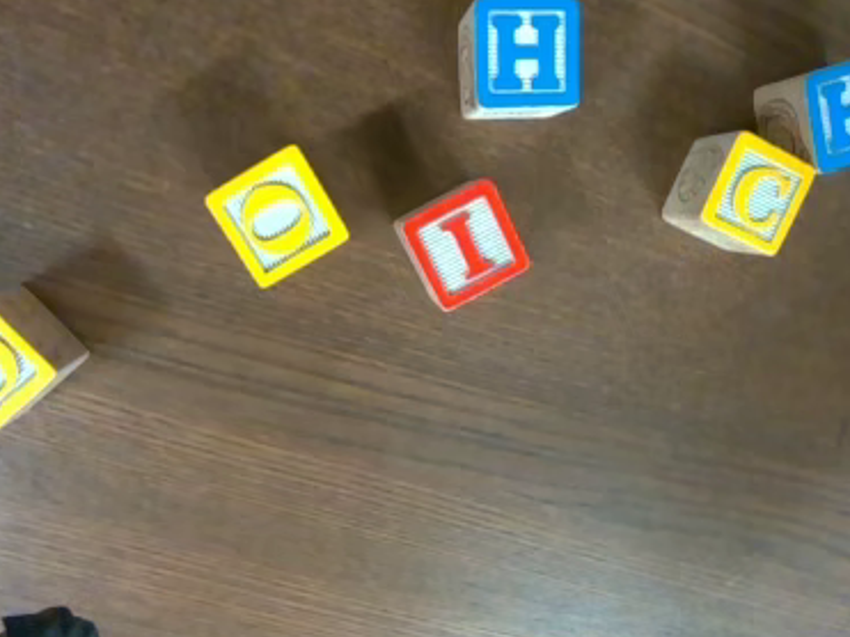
To slide the blue-lettered cube @ <830, 118> away from the centre of the photo, which side of it should I push, right or left?
A: left B: right

A: left

Which direction, left or right in the image, do you nudge the adjacent red-lettered cube @ <457, 234> to move it farther from the blue-lettered cube @ <830, 118>?
A: left B: right

A: left

